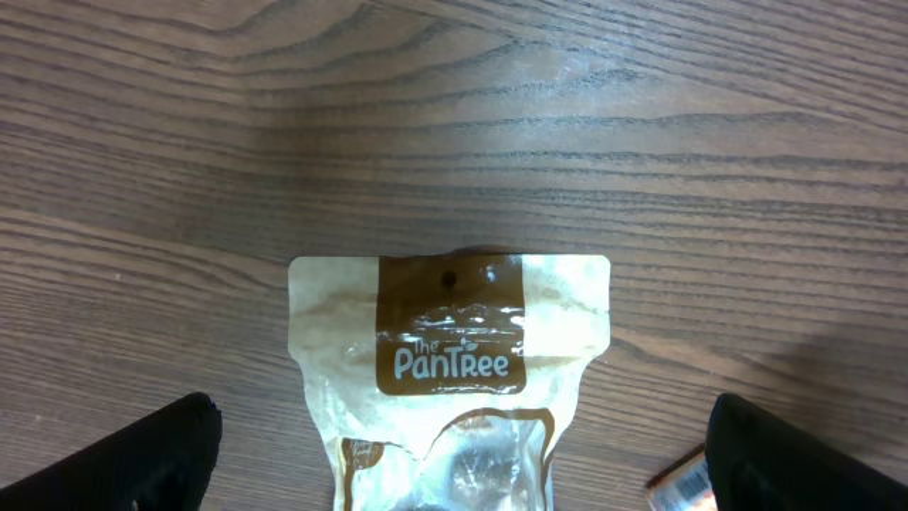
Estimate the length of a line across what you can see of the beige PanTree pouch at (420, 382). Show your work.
Physical size: about 13.7 cm
Edges: (305, 382), (579, 382)
Size in pixels = 579 - 305 = 274 px
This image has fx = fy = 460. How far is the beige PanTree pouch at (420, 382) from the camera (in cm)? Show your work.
Distance from the camera = focal length * physical size / size in pixels = 460 * 13.7 / 274 = 23.0 cm
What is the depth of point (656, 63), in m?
0.200
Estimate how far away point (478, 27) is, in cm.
19.5
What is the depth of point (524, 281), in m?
0.219
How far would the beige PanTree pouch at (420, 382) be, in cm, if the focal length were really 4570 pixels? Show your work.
Distance from the camera = focal length * physical size / size in pixels = 4570 * 13.7 / 274 = 228.5 cm
